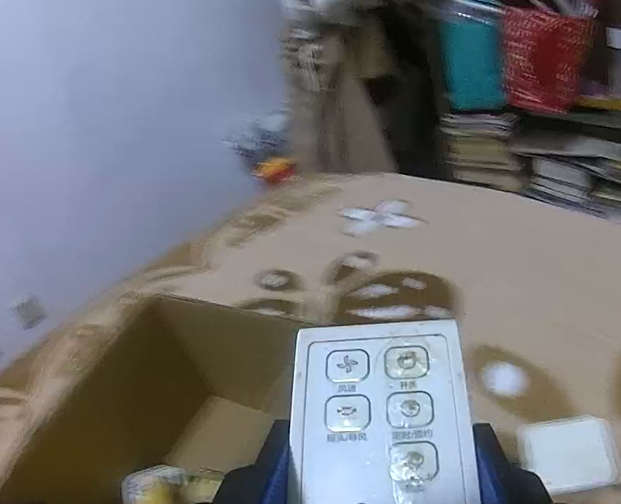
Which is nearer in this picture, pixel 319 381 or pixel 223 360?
pixel 319 381

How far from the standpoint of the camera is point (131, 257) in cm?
132.1

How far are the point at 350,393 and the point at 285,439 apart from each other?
2.1cm

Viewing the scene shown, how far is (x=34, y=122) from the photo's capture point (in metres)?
1.061

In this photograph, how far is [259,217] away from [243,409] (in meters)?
0.391

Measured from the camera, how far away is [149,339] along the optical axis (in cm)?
27.9

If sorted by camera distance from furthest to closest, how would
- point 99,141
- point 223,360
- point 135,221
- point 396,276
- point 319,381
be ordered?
point 135,221 > point 99,141 > point 396,276 > point 223,360 > point 319,381

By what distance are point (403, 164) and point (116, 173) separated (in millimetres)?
895

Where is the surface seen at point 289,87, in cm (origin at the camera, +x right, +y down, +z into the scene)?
(-7.9, -51.7, 129.0)

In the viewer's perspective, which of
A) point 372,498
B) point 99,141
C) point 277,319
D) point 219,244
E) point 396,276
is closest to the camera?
point 372,498

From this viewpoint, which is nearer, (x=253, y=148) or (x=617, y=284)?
(x=617, y=284)

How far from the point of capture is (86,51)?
3.599 ft

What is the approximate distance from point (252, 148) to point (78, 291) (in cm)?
70.9

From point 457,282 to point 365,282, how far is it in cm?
8.5

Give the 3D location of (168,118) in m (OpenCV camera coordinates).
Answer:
(-0.462, -0.436, 1.293)

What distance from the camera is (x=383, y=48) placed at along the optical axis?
46.39 inches

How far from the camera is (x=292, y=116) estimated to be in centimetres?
131.4

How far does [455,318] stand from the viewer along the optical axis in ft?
1.075

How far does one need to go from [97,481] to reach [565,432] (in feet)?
0.975

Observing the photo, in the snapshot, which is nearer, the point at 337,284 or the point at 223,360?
the point at 223,360

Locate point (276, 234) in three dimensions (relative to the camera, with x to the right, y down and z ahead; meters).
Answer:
(-0.044, -0.023, 0.563)

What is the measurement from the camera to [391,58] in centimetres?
120.9

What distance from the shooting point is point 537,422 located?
226 millimetres
